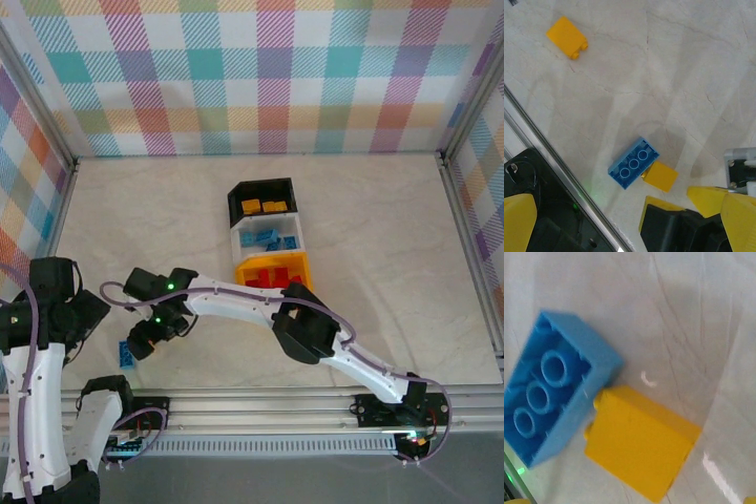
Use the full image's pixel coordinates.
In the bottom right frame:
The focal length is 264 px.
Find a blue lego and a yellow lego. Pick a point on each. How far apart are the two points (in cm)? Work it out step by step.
Blue lego: at (555, 405), depth ≈ 11.1 cm
Yellow lego: at (639, 441), depth ≈ 9.8 cm
Offset across the image ≈ 3.8 cm
Depth offset = 11.1 − 9.8 = 1.3 cm
Distance = √(offset across the image² + depth offset²) = √(3.8² + 1.3²) = 4.0 cm
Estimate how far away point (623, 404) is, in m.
0.098
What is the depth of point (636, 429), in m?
0.098
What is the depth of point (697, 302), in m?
0.093
